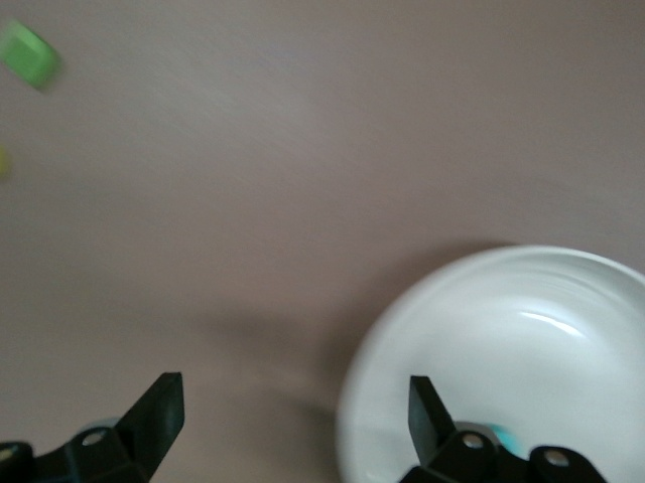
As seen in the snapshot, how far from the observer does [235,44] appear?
221 mm

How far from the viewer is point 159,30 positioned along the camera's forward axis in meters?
0.221

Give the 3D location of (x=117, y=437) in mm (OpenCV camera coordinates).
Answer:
(-58, 55, 109)

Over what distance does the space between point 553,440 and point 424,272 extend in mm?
123

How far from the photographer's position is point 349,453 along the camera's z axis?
209 mm

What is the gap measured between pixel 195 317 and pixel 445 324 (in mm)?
144

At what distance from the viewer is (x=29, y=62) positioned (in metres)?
0.214

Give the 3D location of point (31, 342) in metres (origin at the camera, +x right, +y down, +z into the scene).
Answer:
(-0.175, 0.060, 0.230)

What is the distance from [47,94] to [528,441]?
0.343 m

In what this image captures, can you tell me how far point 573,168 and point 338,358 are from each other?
0.576 feet

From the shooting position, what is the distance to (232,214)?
0.226 metres

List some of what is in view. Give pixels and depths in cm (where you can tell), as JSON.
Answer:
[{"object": "teal scrap", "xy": [502, 439]}, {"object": "green u-shape", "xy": [24, 50], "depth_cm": 21.3}, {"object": "beige plate", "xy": [523, 342], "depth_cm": 22.1}]

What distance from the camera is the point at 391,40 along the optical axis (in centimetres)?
22.0

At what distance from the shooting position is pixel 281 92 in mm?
222

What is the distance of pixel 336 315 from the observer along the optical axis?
0.228 m
